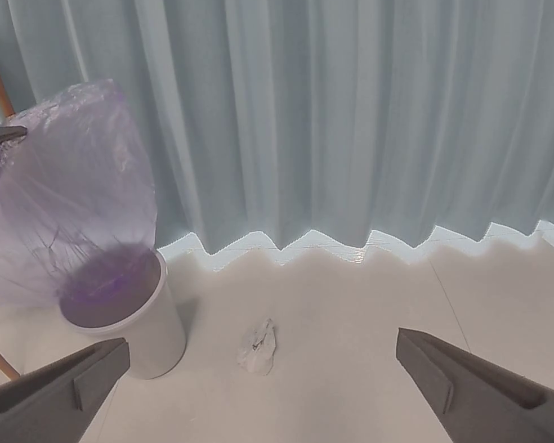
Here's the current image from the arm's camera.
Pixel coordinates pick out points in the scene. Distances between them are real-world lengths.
distance from the spot at (225, 318) to the spot at (351, 261) is roughly 387 mm
Of the pair the spot at (374, 251) and the spot at (72, 210), the one farther out is the spot at (374, 251).
Measured from the camera, the closer of the spot at (225, 318) and the spot at (351, 261) is the spot at (225, 318).
The spot at (447, 192) lies at roughly 781 mm from the camera.
The spot at (206, 124) appears at a camera distance of 673 mm.
